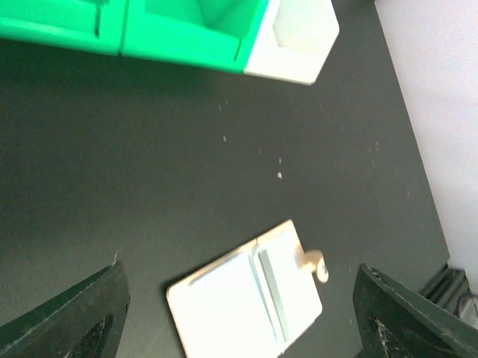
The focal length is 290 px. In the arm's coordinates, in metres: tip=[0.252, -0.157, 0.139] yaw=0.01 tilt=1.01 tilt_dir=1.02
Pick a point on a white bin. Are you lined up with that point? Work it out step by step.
White bin: pixel (297, 33)
Where the gripper would land, going straight down: (111, 283)
Error right in the image ≈ 0.160 m
Error up in the image ≈ 0.291 m
Image right, in the arm's axes = (cos(yaw), sin(yaw)) = (cos(0.01), sin(0.01)) = (1.000, 0.010)
Image up, in the arm's axes = (-sin(yaw), cos(yaw)) = (-0.010, 1.000)
Move = error right × image right + error up × image up = 0.160 × (1.000, 0.010) + 0.291 × (-0.010, 1.000) = (0.157, 0.293) m
Goal = tip + move = (0.252, -0.157) + (0.157, 0.293) = (0.409, 0.136) m
Length of the move = √(0.157² + 0.293²) = 0.332 m
Lined up (within 0.02 m)? 0.332 ≥ 0.02, so no
